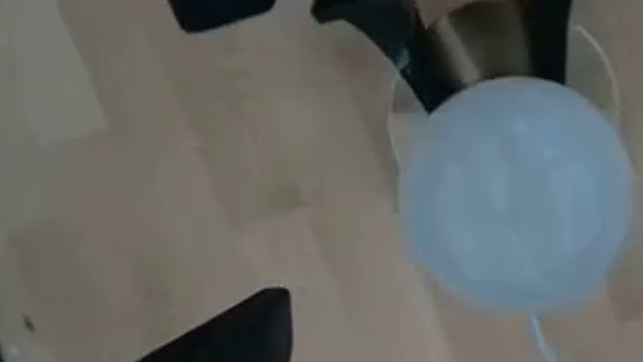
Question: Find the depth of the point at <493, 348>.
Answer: About 33.3 centimetres

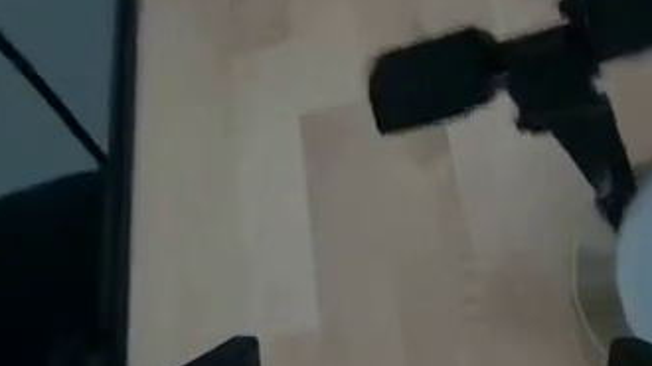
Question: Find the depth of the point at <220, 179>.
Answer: About 40.5 centimetres

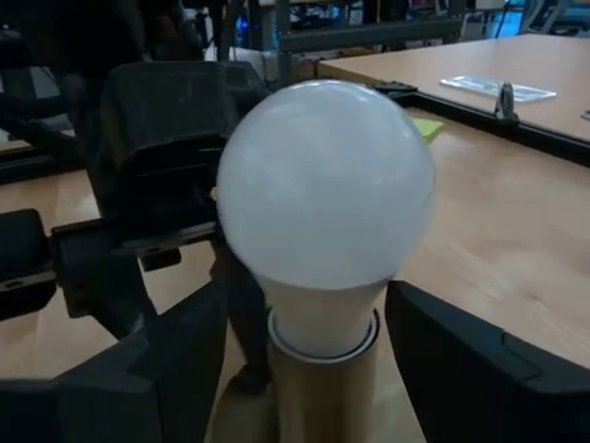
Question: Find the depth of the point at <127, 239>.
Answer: About 16.5 centimetres

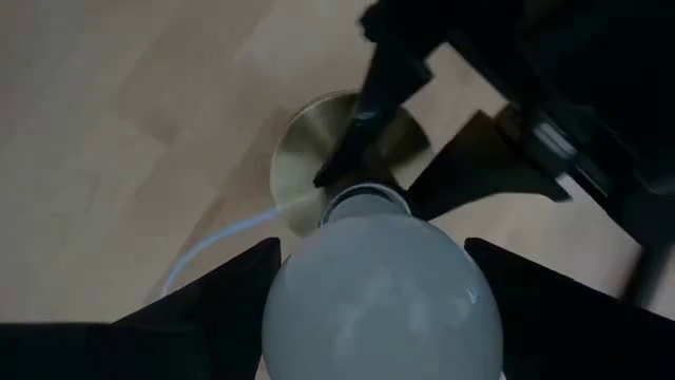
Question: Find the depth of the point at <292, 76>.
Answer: About 25.5 centimetres

